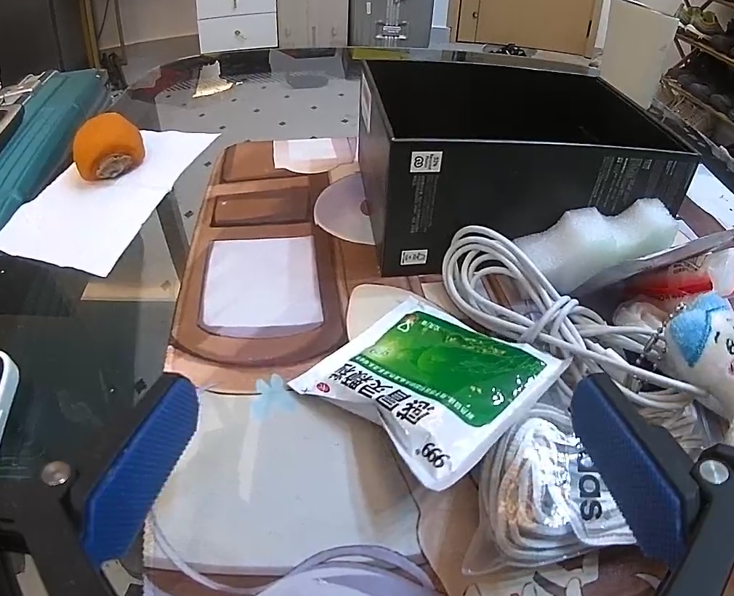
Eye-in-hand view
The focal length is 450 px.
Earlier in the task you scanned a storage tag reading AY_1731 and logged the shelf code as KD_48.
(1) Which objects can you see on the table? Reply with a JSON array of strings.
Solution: ["orange fruit", "white paper", "open black box", "green and white packet", "bundled white cable", "white foam piece", "plush toy with a blue top", "clear plastic bag with white cord inside", "teal case"]
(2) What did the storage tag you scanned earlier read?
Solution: AY_1731
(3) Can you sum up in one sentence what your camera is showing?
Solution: My gripper's two blue-padded fingers are in front of a cluttered table with a packet, cables, an open box and an orange fruit on it.
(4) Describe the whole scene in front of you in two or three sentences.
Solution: I'm looking over a glass table partly covered by a printed mat, with various items crowded towards the right side and a fruit on white paper at the left. Beyond the table there is a tiled floor, with white drawers, a wooden door and a rack of shoes in the background.
(5) The spot at (574, 30) is how far from the green sachet located at (431, 381)? Roughly is fine. Spell it out.
Solution: two thousand seven hundred twenty-seven millimetres
